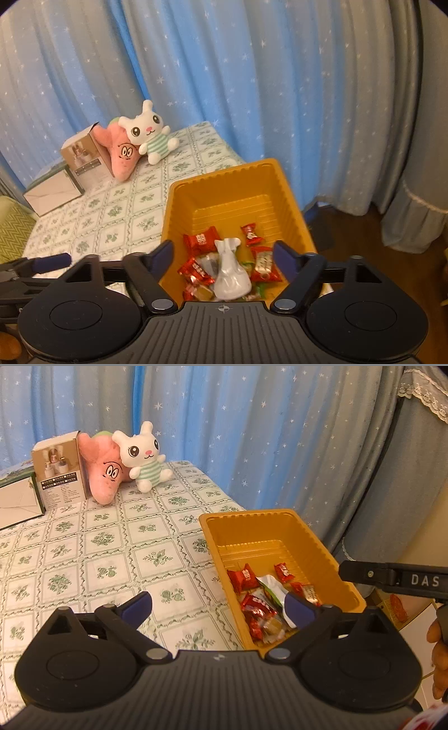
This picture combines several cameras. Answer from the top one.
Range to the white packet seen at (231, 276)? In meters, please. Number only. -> 0.271
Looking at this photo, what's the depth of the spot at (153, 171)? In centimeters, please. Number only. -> 60.1
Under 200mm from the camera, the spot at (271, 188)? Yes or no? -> no
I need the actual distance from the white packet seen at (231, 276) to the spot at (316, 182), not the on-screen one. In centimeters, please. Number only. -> 101.3
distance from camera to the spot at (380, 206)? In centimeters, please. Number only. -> 104.6
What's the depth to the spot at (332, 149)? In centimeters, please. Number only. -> 96.4
